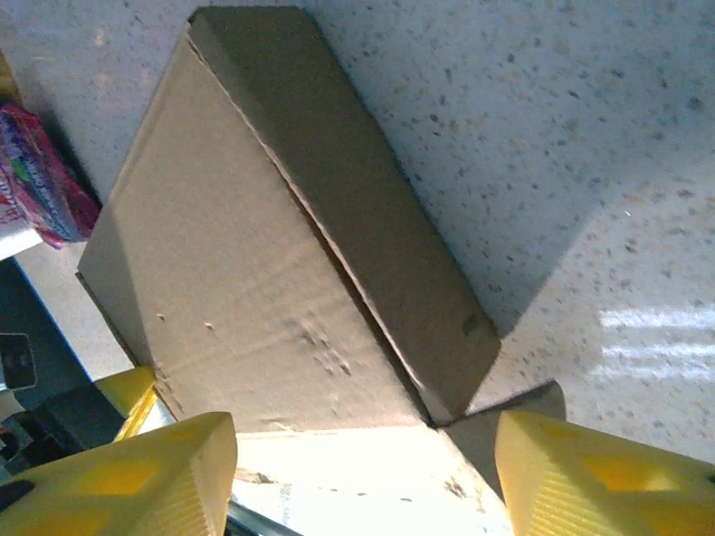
**Give me the range from the camera to the paper box @ (x=246, y=257). Answer in m. Answer in a sentence.**
The paper box @ (x=246, y=257) sits about 0.173 meters away.

**Tell me the distance between the camera and pixel (x=288, y=39). Answer in m. Tell me briefly.**
Roughly 0.155 meters.

**How much depth separates pixel (x=311, y=185) from pixel (x=152, y=299)? Answer in m. Tell me briefly.**
0.119 meters, approximately.

**What distance is pixel (x=664, y=82) from the camera at? Answer in m. Tell me briefly.**
Roughly 0.116 meters from the viewpoint.

